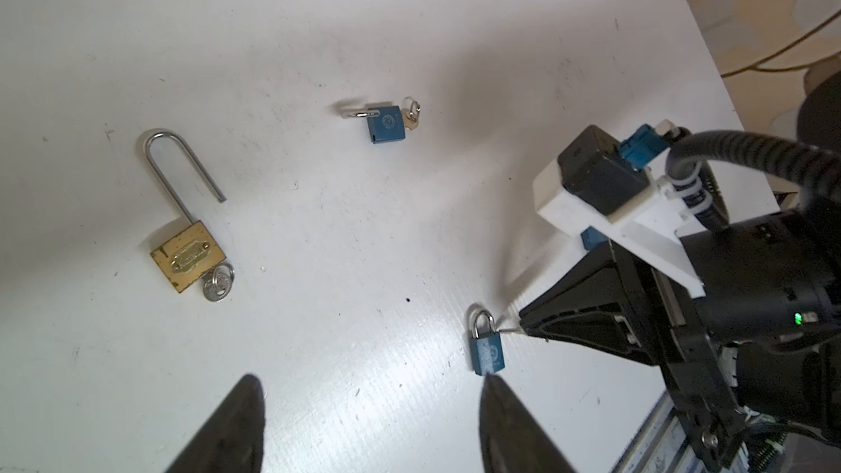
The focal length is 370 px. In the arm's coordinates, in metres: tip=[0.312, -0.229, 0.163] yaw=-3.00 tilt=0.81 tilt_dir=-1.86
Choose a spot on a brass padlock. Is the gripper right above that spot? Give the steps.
Brass padlock: at (191, 257)
Going straight down, the gripper lands at: (271, 335)
Offset right in the picture: about -0.048 m
Offset up in the picture: about 0.041 m
Picture right, in the arm's axes = (cos(yaw), sin(yaw)) = (cos(-3.00), sin(-3.00)) = (-0.990, -0.141)
Picture up, in the arm's axes = (-sin(yaw), cos(yaw)) = (0.141, -0.990)
Move = offset right * picture right + offset up * picture up = -0.048 * (-0.990, -0.141) + 0.041 * (0.141, -0.990) = (0.053, -0.034) m
New position = tip + move = (0.312, -0.229) + (0.053, -0.034) = (0.365, -0.263) m
Length of the move = sqrt(0.053^2 + (-0.034)^2) = 0.063 m
Lined up (within 0.02 m)? 0.063 >= 0.02, so no
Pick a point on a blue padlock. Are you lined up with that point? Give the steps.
Blue padlock: at (488, 362)
Going straight down, the gripper lands at: (271, 335)
Offset right in the picture: about 0.156 m
Offset up in the picture: about -0.024 m
Picture right, in the arm's axes = (cos(yaw), sin(yaw)) = (cos(-3.00), sin(-3.00)) = (-0.990, -0.141)
Picture up, in the arm's axes = (-sin(yaw), cos(yaw)) = (0.141, -0.990)
Move = offset right * picture right + offset up * picture up = 0.156 * (-0.990, -0.141) + (-0.024) * (0.141, -0.990) = (-0.158, 0.002) m
New position = tip + move = (0.312, -0.229) + (-0.158, 0.002) = (0.154, -0.227) m
Length of the move = sqrt((-0.158)^2 + 0.002^2) = 0.158 m
Lined up (within 0.02 m)? 0.158 >= 0.02, so no
